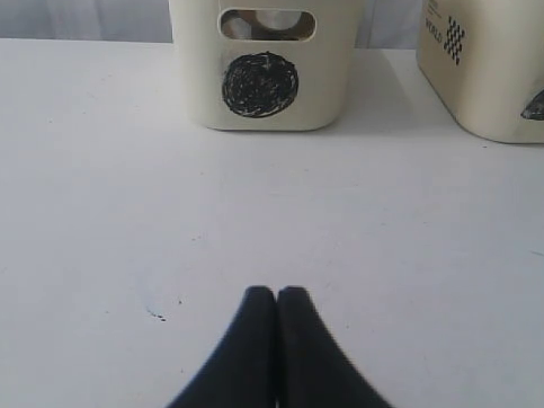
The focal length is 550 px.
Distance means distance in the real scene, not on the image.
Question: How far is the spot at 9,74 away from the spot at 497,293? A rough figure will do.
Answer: 53 centimetres

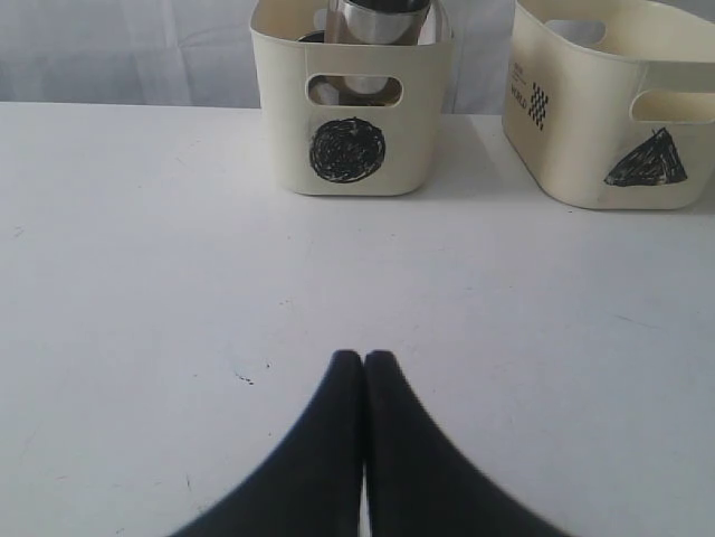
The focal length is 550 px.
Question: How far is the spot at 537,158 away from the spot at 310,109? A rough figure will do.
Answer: 23 centimetres

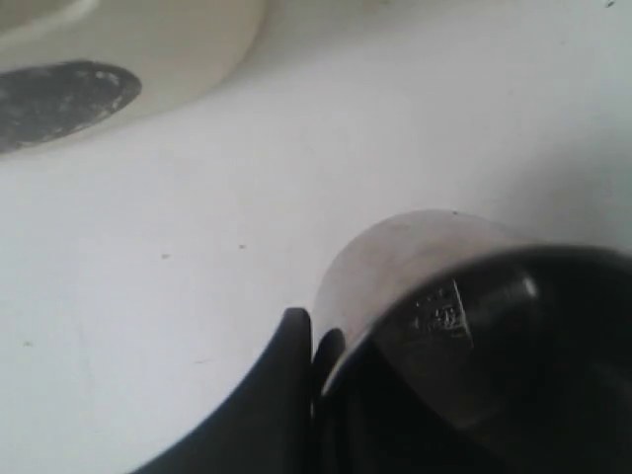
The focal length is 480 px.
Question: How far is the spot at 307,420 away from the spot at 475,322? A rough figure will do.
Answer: 12 centimetres

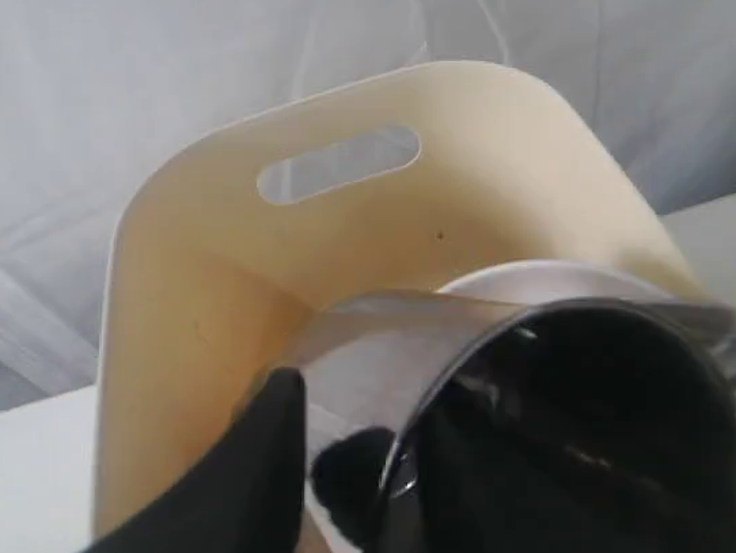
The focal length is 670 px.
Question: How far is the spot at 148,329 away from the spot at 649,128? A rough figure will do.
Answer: 34 centimetres

